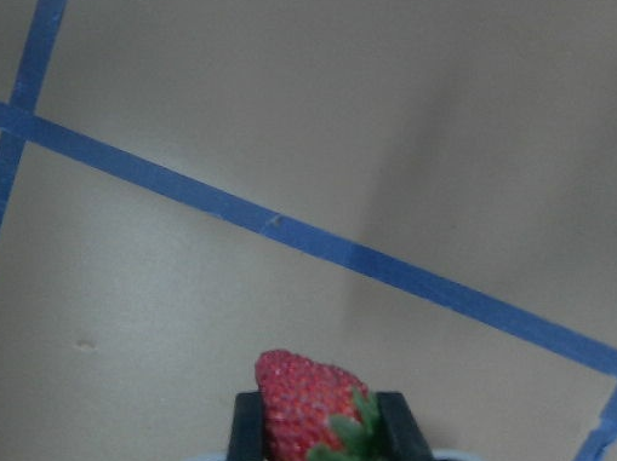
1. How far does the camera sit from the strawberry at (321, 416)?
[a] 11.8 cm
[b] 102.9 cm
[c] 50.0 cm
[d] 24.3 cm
[a]
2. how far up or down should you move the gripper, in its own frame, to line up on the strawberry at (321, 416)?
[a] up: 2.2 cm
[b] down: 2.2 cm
[a]
